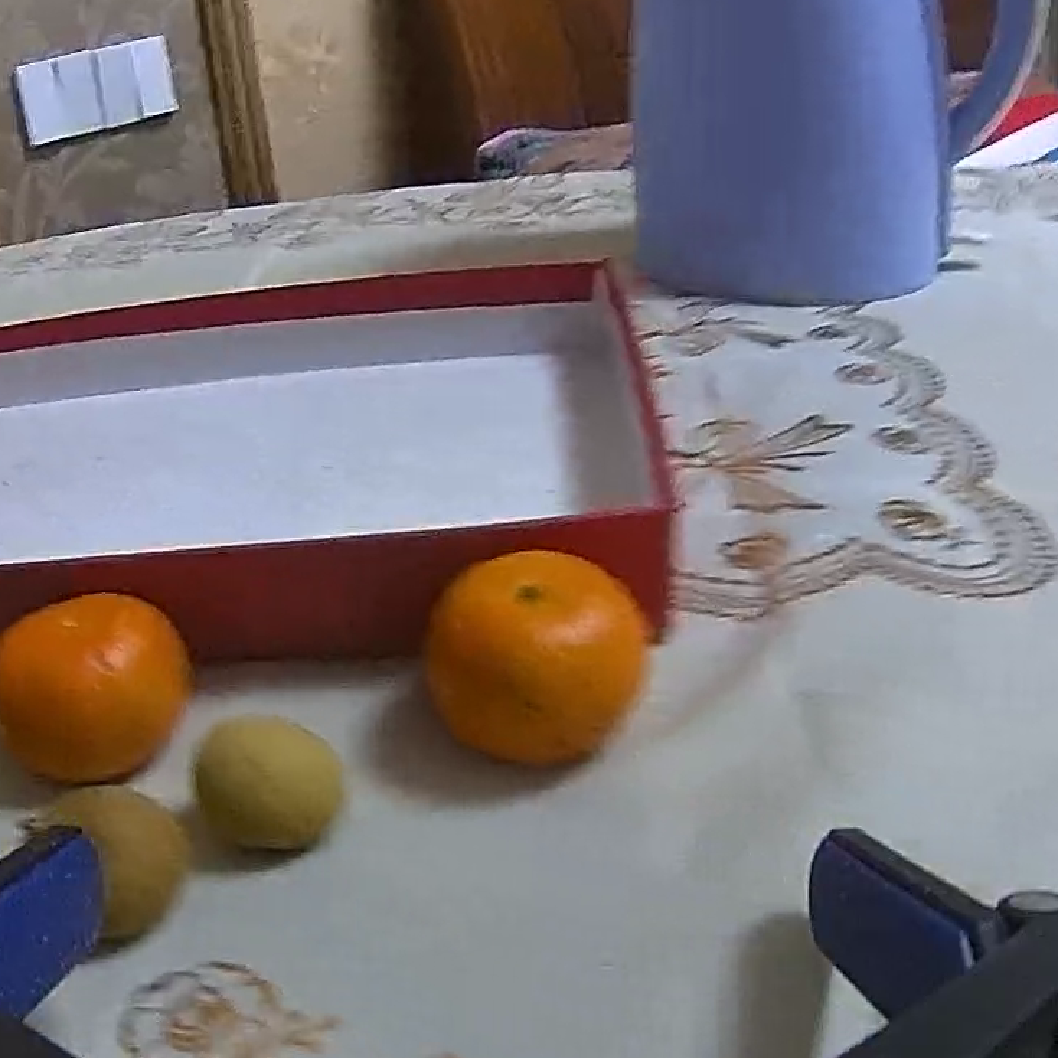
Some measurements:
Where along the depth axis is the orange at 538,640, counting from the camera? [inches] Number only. 7.9
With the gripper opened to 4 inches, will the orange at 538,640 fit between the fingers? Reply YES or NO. YES
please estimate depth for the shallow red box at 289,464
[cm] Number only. 34.0
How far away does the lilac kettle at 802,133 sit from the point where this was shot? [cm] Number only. 41.3
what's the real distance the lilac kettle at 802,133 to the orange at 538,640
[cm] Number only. 32.0
